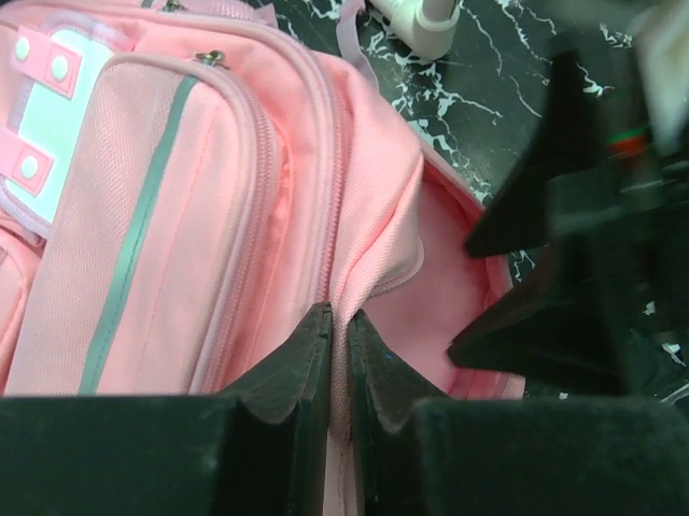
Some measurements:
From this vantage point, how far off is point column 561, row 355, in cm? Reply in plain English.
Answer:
The distance from the camera to point column 561, row 355 is 18.0 cm.
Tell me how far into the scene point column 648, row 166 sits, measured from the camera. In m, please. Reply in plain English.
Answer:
Point column 648, row 166 sits 0.130 m from the camera.
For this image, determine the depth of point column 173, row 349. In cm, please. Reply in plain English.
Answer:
The z-distance from the camera to point column 173, row 349 is 16.1 cm.
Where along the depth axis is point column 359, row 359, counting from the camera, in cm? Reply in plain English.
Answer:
Point column 359, row 359 lies at roughly 9.9 cm from the camera.
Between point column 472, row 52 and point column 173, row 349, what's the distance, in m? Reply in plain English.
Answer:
Point column 173, row 349 lies at a distance from point column 472, row 52 of about 0.354 m.
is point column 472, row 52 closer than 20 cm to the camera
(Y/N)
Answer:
N.
